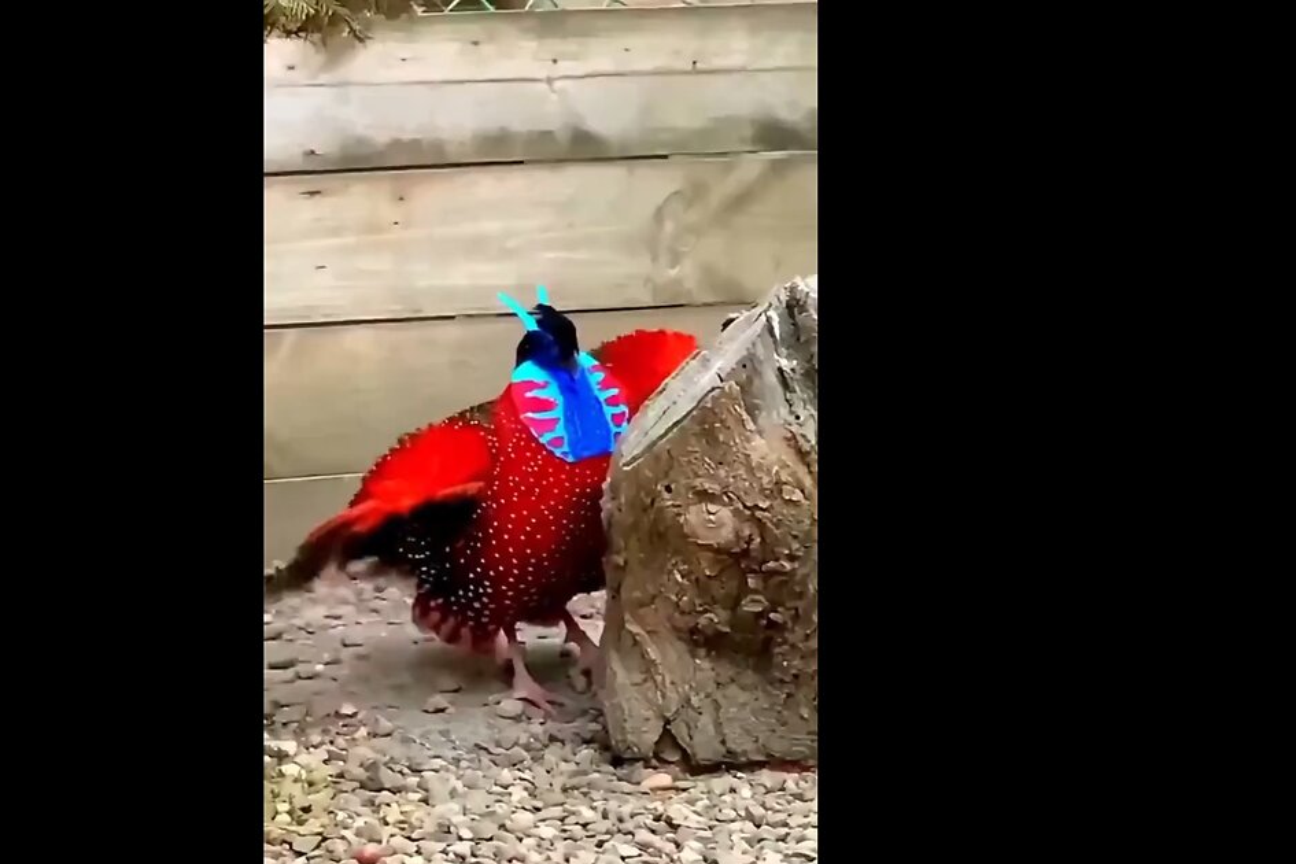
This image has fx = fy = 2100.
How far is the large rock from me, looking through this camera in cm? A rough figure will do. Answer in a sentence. Looking through the camera, the large rock is about 227 centimetres away.
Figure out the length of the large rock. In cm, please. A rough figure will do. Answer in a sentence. The longest side of the large rock is approximately 52 centimetres.
